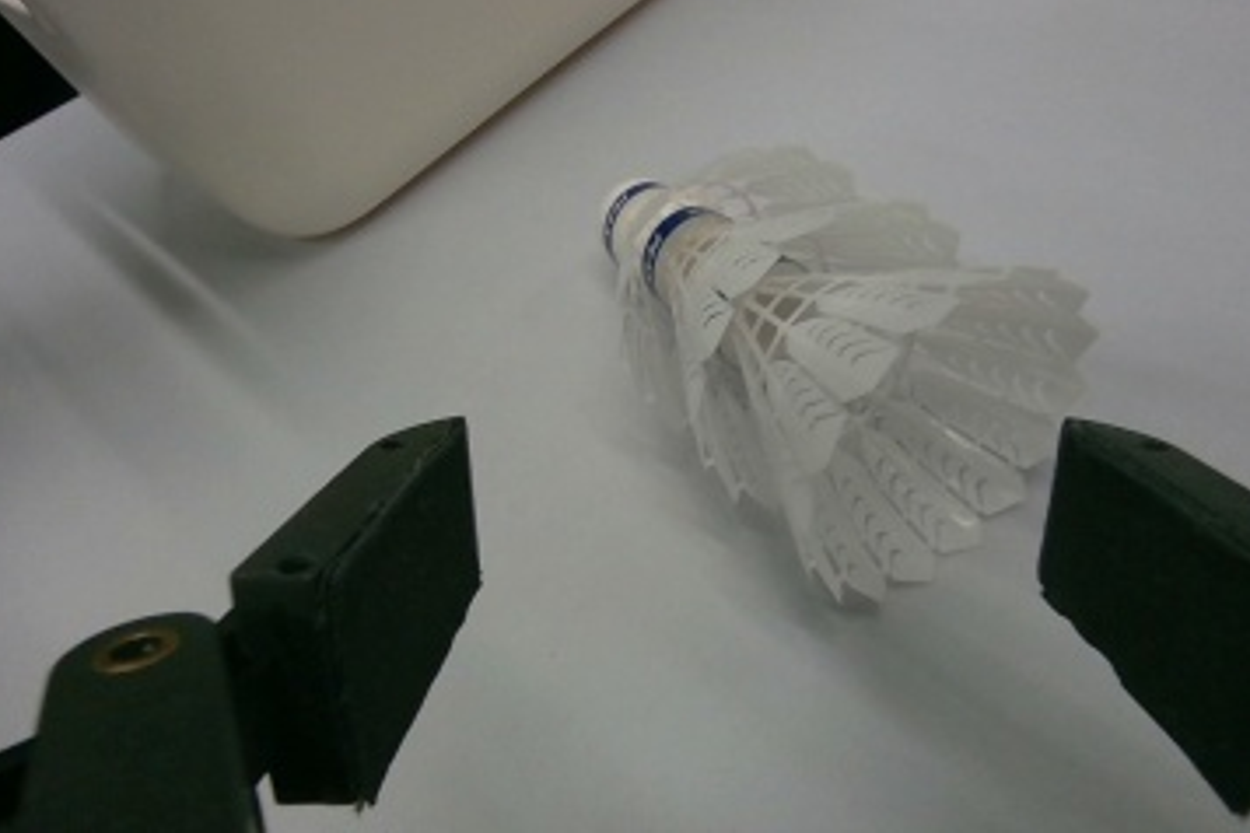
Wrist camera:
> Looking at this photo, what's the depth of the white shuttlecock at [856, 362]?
Maybe 11.2 centimetres.
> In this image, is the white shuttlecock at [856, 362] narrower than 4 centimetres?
nope
